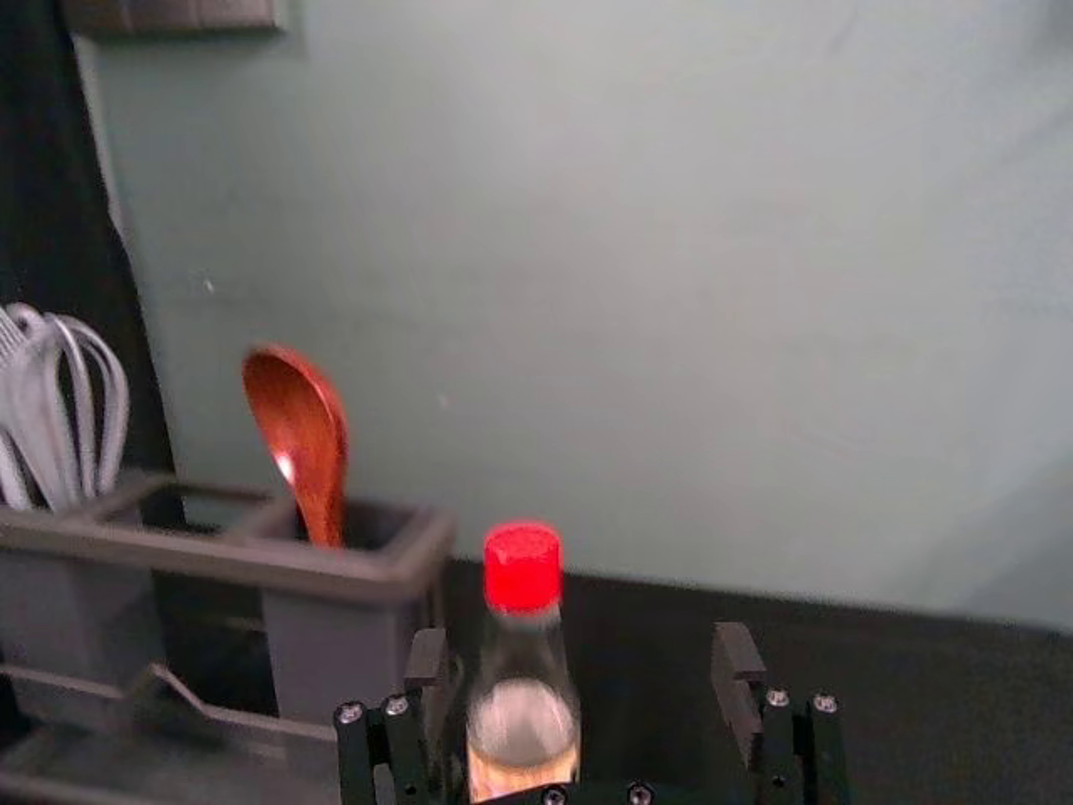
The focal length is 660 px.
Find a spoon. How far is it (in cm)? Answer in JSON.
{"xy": [299, 415], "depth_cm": 28.9}
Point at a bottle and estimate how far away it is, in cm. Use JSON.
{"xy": [523, 716], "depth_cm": 25.3}
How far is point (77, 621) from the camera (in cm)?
30.0
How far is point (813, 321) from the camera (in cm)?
73.7
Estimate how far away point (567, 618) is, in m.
0.485
